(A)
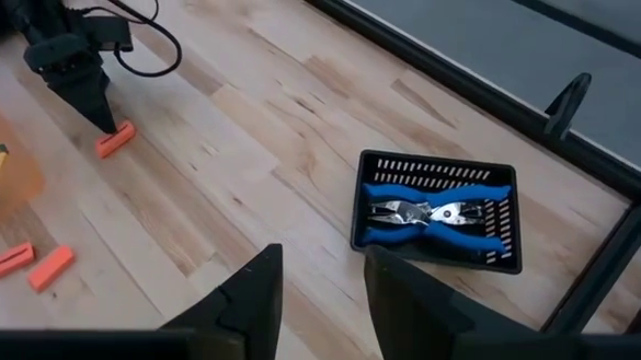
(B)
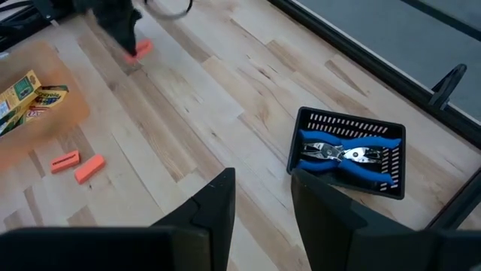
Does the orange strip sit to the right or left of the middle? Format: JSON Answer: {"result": "left"}
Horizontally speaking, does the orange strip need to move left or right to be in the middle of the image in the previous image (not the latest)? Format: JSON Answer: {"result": "right"}
